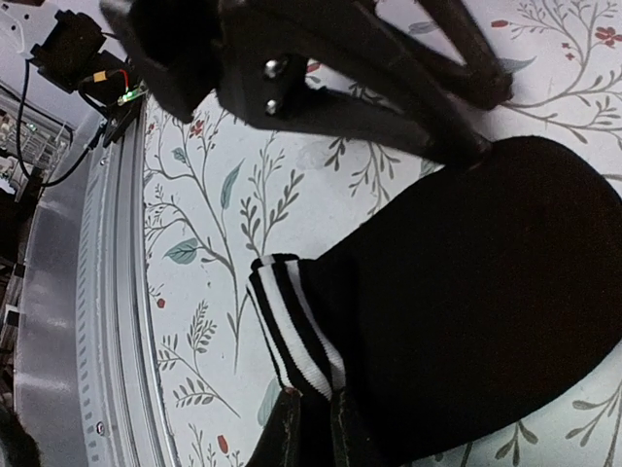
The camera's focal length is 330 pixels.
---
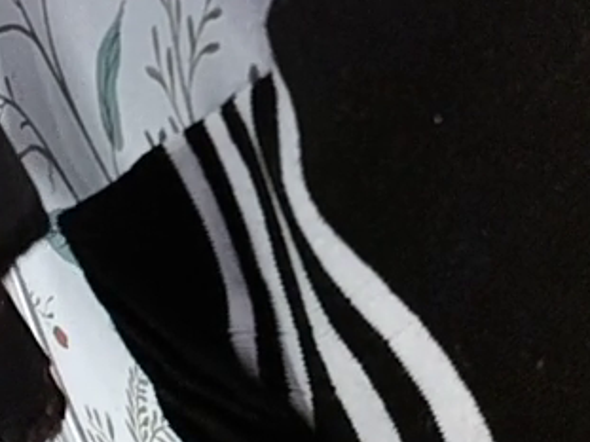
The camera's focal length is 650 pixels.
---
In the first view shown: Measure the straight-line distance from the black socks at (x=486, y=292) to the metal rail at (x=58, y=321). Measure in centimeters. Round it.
38 centimeters.
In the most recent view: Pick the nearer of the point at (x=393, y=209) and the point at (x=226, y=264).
The point at (x=393, y=209).
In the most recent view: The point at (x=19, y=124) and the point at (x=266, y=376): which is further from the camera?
The point at (x=19, y=124).
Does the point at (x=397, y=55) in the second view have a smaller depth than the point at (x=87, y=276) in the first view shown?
Yes.
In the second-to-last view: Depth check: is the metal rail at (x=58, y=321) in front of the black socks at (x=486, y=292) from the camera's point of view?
No.
